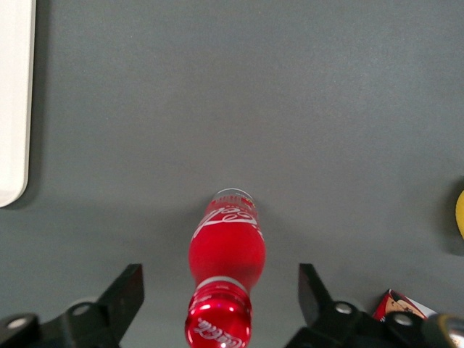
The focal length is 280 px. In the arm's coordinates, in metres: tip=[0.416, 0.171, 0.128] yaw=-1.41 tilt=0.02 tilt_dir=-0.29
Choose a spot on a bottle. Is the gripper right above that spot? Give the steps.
Bottle: at (228, 250)
Going straight down, the gripper lands at: (217, 270)
Offset right in the image ~ 0.005 m
Offset up in the image ~ 0.005 m
Image right, in the arm's axes = (cos(yaw), sin(yaw)) = (cos(-1.41), sin(-1.41)) = (0.160, -0.987)
Image up, in the arm's axes = (-sin(yaw), cos(yaw)) = (0.987, 0.160)
Move = offset right * image right + offset up * image up = 0.005 * (0.160, -0.987) + 0.005 * (0.987, 0.160) = (0.006, -0.004) m
Goal = tip + move = (0.416, 0.171) + (0.006, -0.004) = (0.422, 0.167) m
Distance to move = sqrt(0.006**2 + (-0.004)**2) = 0.007 m
Lined up (within 0.02 m)? 0.007 < 0.02, so yes
